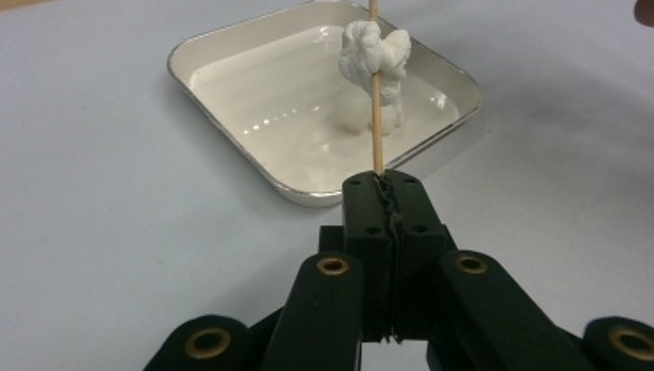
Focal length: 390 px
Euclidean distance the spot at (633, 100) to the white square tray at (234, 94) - 28.5 cm
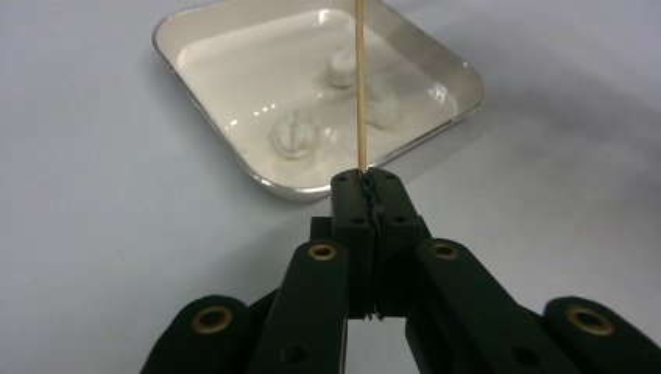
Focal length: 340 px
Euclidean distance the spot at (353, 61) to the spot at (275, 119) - 6.3 cm
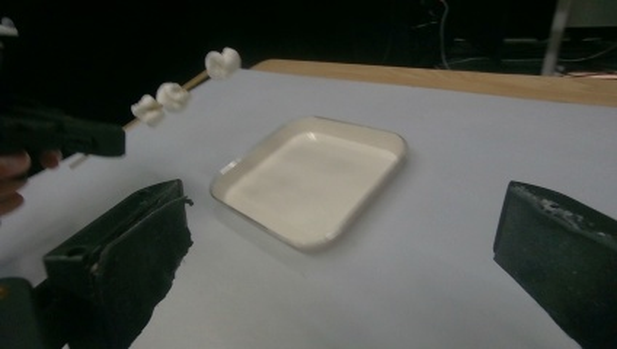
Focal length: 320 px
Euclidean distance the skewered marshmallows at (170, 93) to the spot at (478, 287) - 24.3 cm
